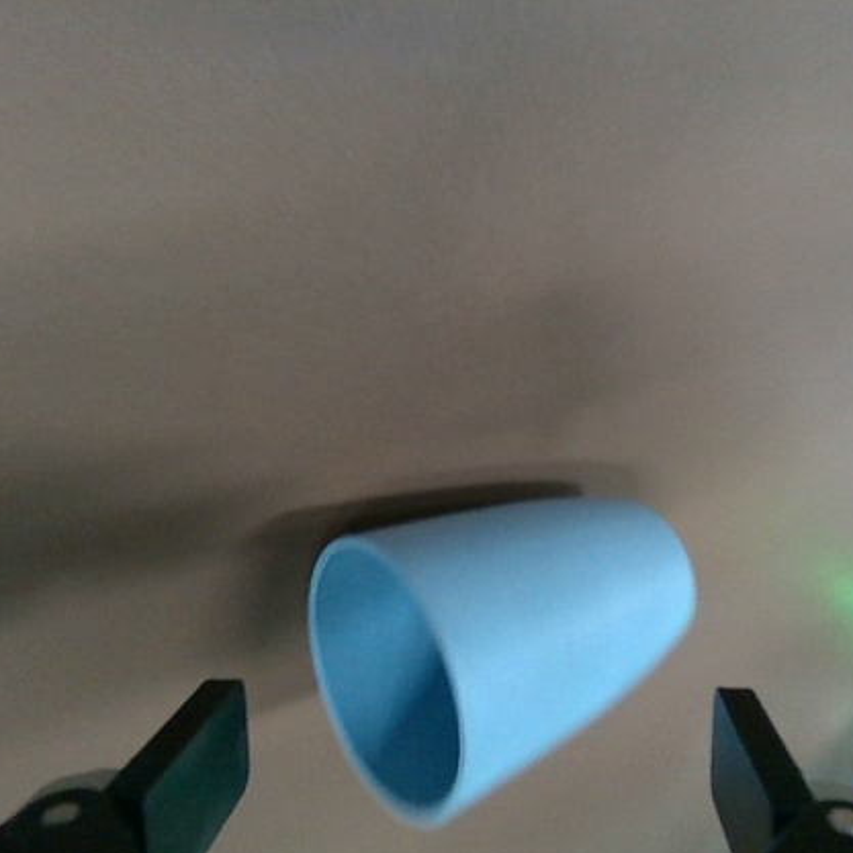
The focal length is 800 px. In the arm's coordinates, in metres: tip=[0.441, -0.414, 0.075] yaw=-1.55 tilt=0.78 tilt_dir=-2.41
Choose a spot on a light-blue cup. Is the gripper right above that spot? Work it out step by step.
Light-blue cup: at (475, 637)
Spot straight below the gripper: (475, 724)
Gap right in the image ≈ 0.007 m
Gap up in the image ≈ 0.012 m
Image right, in the arm's axes = (cos(yaw), sin(yaw)) = (cos(-1.55), sin(-1.55)) = (0.021, -1.000)
Image up, in the arm's axes = (-sin(yaw), cos(yaw)) = (1.000, 0.021)
Move = gap right × image right + gap up × image up = 0.007 × (0.021, -1.000) + 0.012 × (1.000, 0.021) = (0.012, -0.007) m
Goal = tip + move = (0.441, -0.414) + (0.012, -0.007) = (0.453, -0.421) m
Distance to move = √(0.012² + (-0.007)²) = 0.014 m
Lined up (within 0.02 m)? 0.014 < 0.02, so yes
